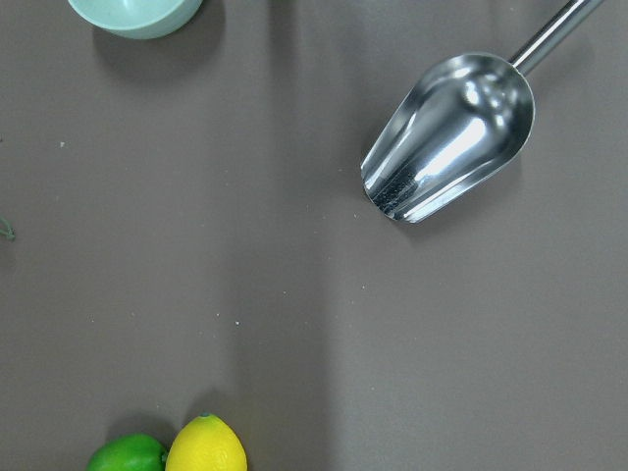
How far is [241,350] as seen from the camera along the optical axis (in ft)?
1.333

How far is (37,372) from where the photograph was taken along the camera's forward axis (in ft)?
1.417

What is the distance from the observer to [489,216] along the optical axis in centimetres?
38.4

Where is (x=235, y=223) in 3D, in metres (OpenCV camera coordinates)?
(-0.072, -0.010, 0.414)

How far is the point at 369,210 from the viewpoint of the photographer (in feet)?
1.307

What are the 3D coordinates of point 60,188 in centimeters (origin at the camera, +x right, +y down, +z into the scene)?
(-24.8, -4.4, 44.1)

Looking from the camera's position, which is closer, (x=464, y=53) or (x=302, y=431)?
(x=464, y=53)

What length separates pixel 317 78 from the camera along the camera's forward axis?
1.353 ft

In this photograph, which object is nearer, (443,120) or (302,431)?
(443,120)

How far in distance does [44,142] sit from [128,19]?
0.478 feet

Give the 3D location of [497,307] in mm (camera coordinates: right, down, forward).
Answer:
(152, 61, 379)

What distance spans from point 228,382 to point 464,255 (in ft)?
0.772

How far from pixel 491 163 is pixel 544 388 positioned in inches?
7.42

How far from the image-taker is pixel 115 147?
0.436 metres

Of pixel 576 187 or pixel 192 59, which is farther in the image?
pixel 192 59

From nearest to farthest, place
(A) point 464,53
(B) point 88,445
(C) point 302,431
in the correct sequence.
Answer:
(A) point 464,53, (C) point 302,431, (B) point 88,445

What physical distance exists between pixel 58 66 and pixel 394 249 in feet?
1.233

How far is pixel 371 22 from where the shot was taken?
40.9cm

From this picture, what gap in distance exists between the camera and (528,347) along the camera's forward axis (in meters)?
0.374

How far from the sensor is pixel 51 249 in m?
0.438

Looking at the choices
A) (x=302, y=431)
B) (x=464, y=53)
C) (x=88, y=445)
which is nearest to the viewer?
(x=464, y=53)

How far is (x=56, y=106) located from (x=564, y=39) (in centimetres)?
47.3

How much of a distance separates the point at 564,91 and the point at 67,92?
0.460 m
